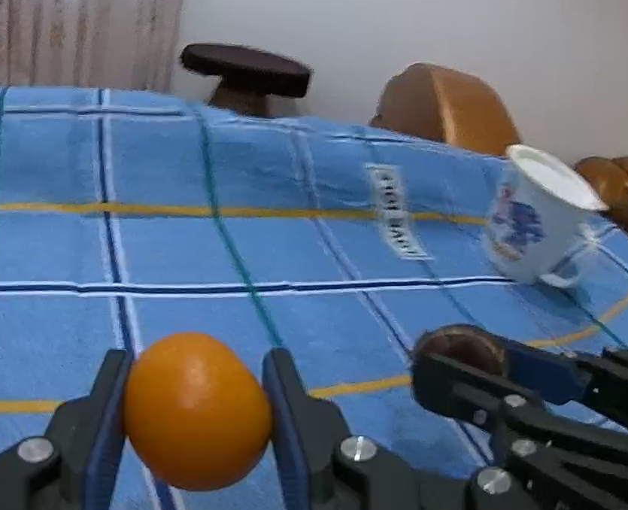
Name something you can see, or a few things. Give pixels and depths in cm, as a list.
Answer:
- blue plaid cloth (59, 259): 23.5 cm

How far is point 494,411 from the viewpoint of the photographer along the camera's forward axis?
0.133 m

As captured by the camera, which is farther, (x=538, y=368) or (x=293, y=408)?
(x=538, y=368)

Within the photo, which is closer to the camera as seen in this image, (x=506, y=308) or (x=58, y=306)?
(x=58, y=306)

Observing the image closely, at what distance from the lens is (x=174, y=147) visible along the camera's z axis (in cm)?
31.6

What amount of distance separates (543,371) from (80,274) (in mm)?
236

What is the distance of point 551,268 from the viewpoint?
38.6cm

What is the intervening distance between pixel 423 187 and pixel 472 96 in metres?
1.127

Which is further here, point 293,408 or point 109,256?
point 109,256

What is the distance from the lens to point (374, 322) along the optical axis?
280 mm

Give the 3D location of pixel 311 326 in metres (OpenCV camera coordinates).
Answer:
(-0.001, 0.040, 0.259)

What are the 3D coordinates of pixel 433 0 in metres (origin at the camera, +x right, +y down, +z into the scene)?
(0.707, -1.307, 2.119)

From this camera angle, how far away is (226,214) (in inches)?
12.75

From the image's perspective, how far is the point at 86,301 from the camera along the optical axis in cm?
21.7

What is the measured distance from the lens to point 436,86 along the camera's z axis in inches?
53.17

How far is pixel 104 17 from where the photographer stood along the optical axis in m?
1.581

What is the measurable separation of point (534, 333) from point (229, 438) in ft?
1.000

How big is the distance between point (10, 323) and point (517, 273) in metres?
0.394
